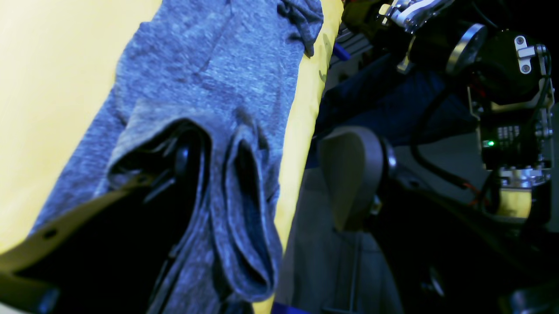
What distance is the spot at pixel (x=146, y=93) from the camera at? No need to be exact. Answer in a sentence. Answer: In this image, the depth of the spot at pixel (x=146, y=93) is roughly 165 mm.
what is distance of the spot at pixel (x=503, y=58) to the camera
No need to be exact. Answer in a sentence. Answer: The distance from the camera to the spot at pixel (x=503, y=58) is 230 mm.
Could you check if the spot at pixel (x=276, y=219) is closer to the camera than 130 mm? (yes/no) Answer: no
